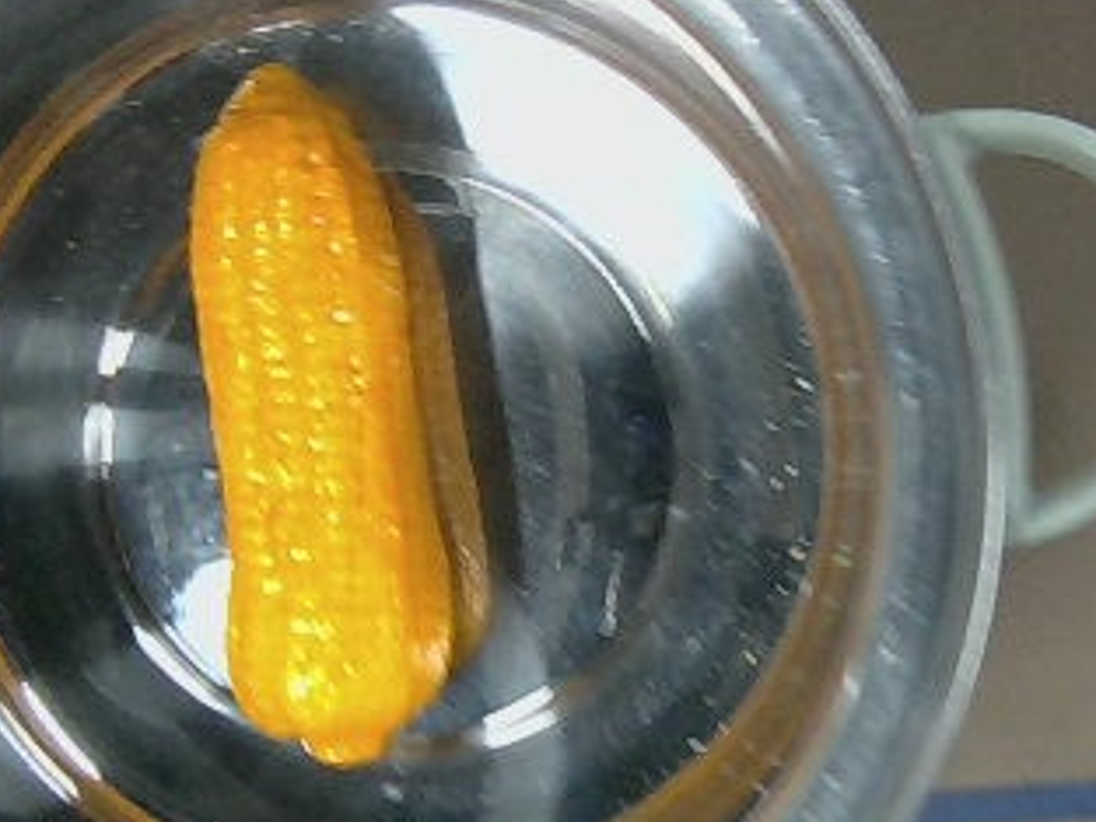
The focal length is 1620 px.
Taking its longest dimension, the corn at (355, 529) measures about 0.133 metres.
